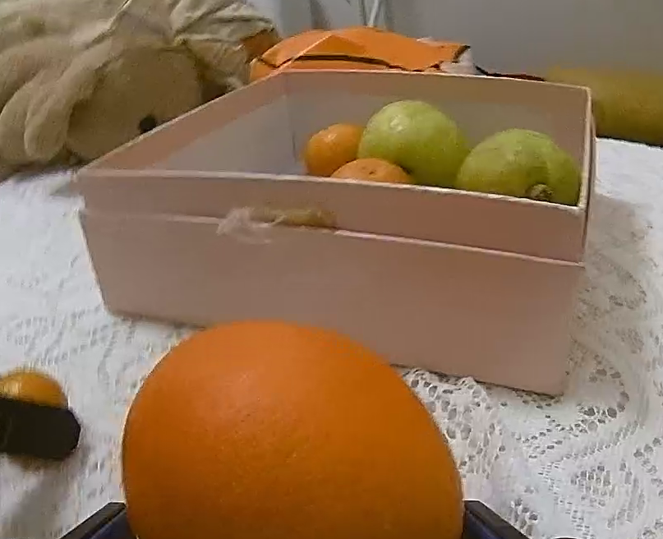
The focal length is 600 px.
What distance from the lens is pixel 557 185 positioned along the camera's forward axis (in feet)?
0.787

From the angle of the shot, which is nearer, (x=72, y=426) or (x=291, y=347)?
(x=291, y=347)

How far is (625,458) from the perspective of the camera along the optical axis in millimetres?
166

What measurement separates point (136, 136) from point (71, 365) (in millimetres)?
253

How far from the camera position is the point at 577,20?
1655 millimetres

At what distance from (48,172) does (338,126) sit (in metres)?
0.286

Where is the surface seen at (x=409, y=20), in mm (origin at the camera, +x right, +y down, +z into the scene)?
(252, -799, 1832)

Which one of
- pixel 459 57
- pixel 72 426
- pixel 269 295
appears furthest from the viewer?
pixel 459 57

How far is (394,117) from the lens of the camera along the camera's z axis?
1.007 ft

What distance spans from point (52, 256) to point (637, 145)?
423 millimetres

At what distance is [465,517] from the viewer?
114 millimetres

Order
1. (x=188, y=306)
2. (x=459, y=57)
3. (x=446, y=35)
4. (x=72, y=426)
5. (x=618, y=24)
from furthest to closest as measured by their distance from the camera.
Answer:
(x=446, y=35) → (x=618, y=24) → (x=459, y=57) → (x=188, y=306) → (x=72, y=426)

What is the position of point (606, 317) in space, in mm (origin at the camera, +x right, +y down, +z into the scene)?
(112, 16, 232)

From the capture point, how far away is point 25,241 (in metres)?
0.359

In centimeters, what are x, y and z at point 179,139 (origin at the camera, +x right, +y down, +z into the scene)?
(-7.6, -6.8, 30.2)

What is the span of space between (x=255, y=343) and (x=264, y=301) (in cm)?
11.1

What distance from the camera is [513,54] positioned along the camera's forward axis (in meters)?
1.779

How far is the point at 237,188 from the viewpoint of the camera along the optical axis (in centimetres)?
20.8

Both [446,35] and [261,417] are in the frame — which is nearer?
[261,417]

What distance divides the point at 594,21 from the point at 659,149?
4.863 feet

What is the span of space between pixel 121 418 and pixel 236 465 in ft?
0.398

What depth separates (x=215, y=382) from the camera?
10.6 centimetres

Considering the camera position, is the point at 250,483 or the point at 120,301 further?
the point at 120,301
